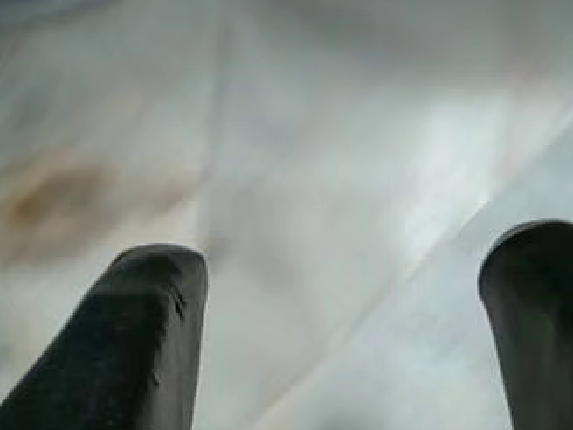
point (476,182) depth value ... 598 mm.
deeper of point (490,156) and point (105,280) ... Point (490,156).
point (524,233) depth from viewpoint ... 96 mm.
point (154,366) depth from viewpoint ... 66 mm.
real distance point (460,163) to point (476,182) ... 21 mm.
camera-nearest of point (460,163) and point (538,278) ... Point (538,278).
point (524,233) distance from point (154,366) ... 55 mm.
